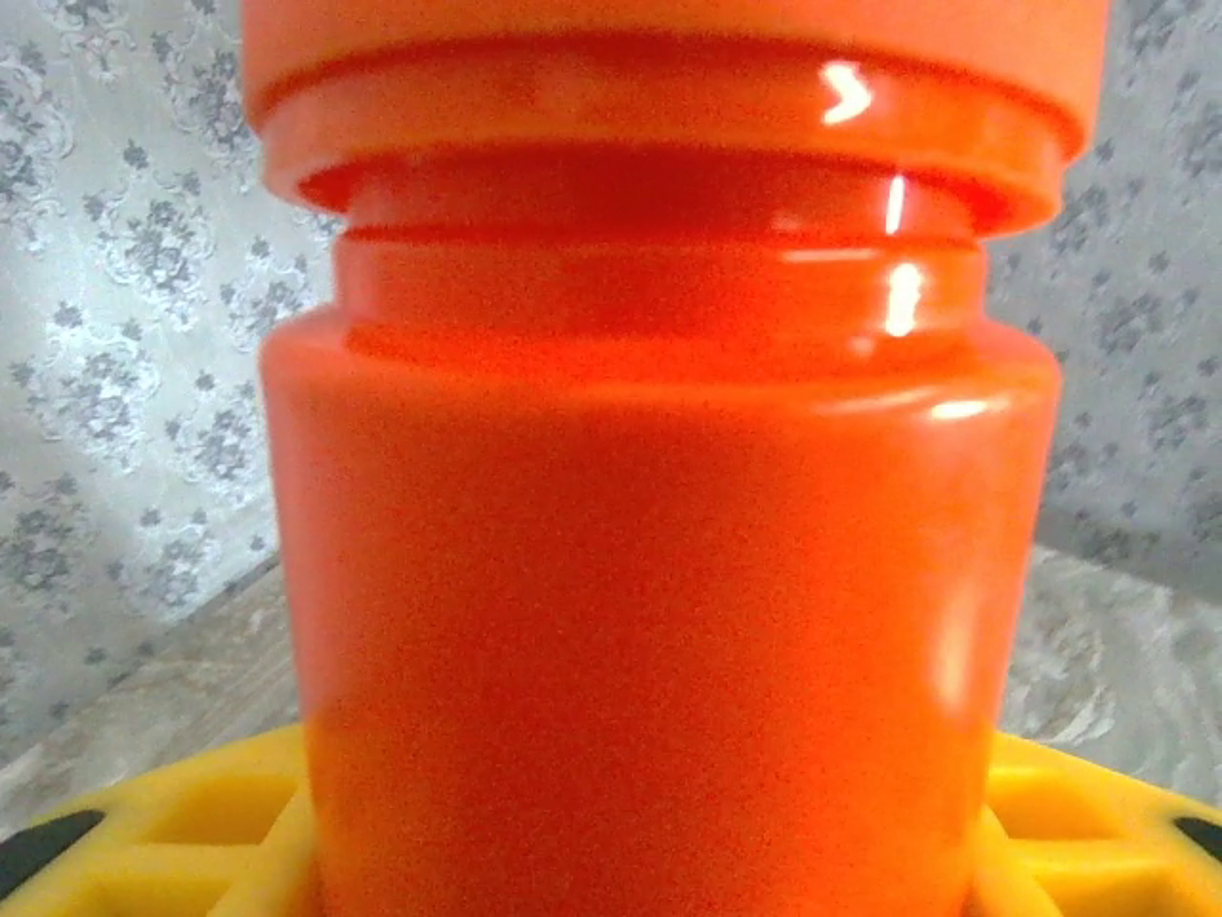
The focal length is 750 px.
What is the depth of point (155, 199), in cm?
39.0
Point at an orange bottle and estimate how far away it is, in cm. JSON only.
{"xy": [659, 428], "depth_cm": 4.2}
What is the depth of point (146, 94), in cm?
37.0
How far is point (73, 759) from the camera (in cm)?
40.1
